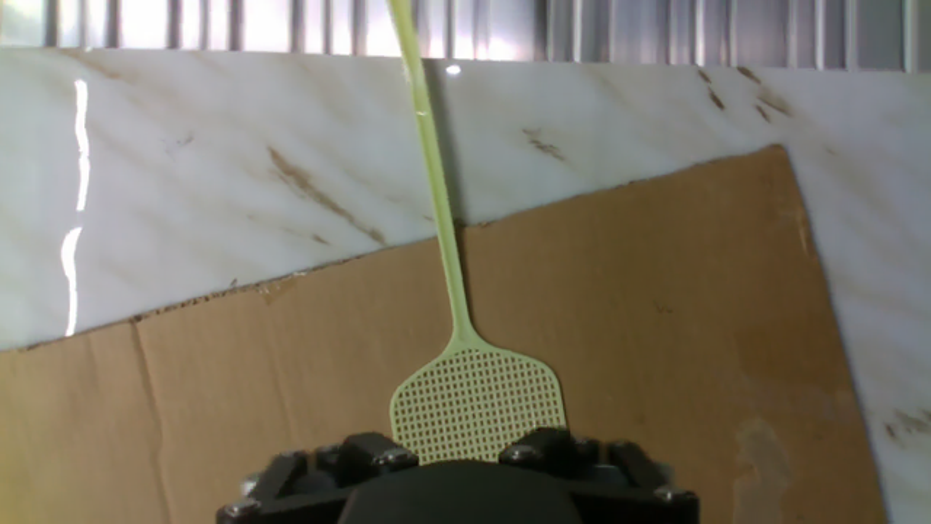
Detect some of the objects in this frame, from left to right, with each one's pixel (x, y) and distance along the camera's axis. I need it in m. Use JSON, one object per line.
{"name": "green fly swatter", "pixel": [477, 398], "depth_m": 0.419}
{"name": "brown cardboard sheet", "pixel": [687, 316], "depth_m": 0.420}

